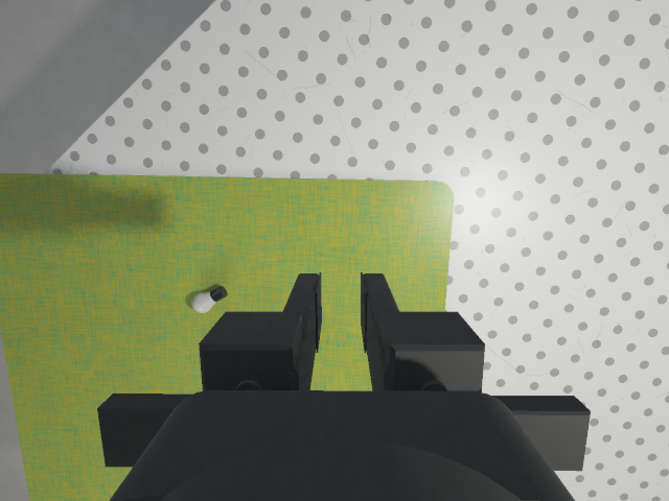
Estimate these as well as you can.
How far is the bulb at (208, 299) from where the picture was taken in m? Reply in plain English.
The camera is 0.365 m from the bulb at (208, 299).

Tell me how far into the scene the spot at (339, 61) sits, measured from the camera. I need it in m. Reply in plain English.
0.336 m from the camera.

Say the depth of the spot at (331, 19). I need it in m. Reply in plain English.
Maybe 0.330 m.

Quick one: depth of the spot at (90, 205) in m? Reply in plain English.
The depth is 0.366 m.

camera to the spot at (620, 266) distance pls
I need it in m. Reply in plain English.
About 0.366 m from the camera.

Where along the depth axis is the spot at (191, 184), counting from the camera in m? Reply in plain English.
Somewhere near 0.359 m.

